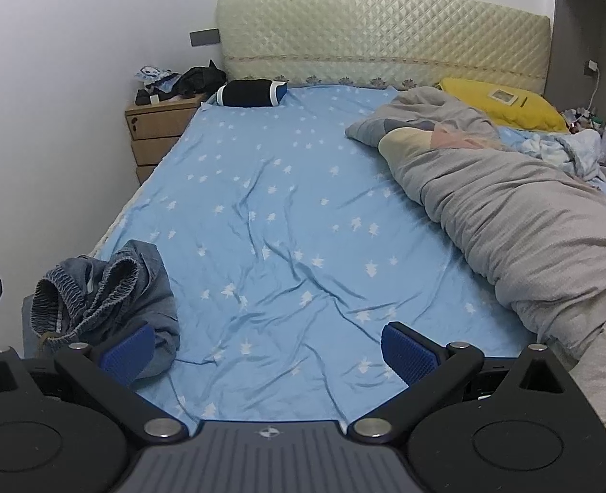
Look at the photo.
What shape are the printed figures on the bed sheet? Roughly star-shaped.
The yellow pillow @ (x=508, y=108) is how far from the camera (feet)? Answer in a sentence. In this image, the depth of the yellow pillow @ (x=508, y=108) is roughly 4.3 ft.
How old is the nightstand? Can't tell from the photo.
How far away does the blue star-print sheet @ (x=283, y=221) sit from the point where this was shot (feet)? Answer in a sentence. The blue star-print sheet @ (x=283, y=221) lies at roughly 2.8 ft from the camera.
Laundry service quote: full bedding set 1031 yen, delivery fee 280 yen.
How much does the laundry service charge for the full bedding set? It charges 1031 yen for the full bedding set.
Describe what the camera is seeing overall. The view shows a bedroom with a large bed and a padded, cream-colored headboard. Bedding is bunched up along the right side, and some dark blue-grey clothing lies at the left edge of the bed. Black gripper parts with blue pads are visible in the foreground.
Identify the one closer to the camera: the grey duvet @ (x=537, y=230) or the black bolster @ (x=251, y=93). Answer in a sentence. Between the grey duvet @ (x=537, y=230) and the black bolster @ (x=251, y=93), the one more in the foreground is the grey duvet.
